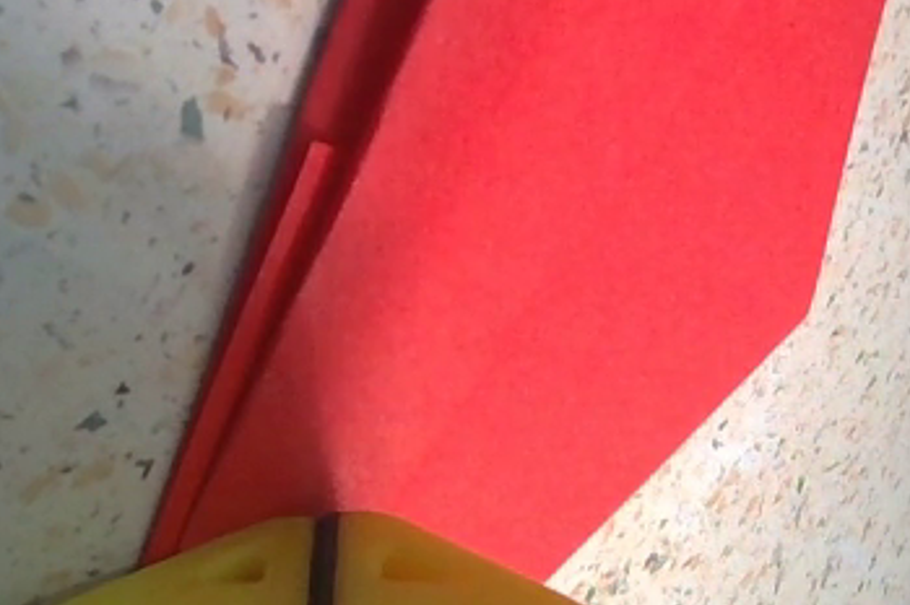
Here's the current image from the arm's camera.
### fingertips to the red sheet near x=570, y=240, full move in tool frame pls
[millimeters] Leave out the unit. Positive means right and up and forward.
(25, 22, 24)

